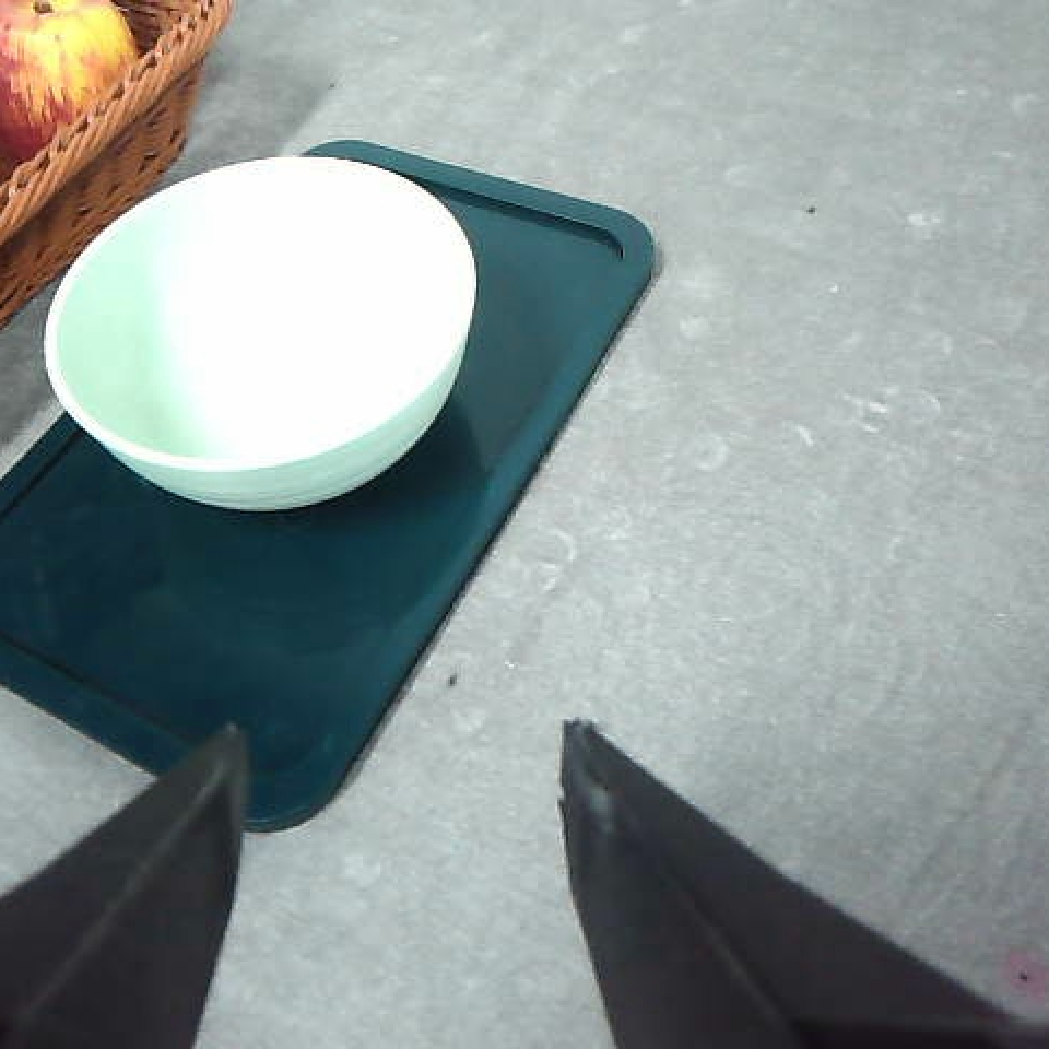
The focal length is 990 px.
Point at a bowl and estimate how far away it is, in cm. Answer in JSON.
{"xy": [256, 337], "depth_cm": 35.4}
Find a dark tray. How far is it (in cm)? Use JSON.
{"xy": [158, 617], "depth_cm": 31.4}
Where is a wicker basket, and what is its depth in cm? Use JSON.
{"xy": [22, 219], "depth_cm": 35.0}
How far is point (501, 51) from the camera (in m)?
0.463
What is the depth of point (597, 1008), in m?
0.245
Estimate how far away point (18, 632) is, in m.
0.316
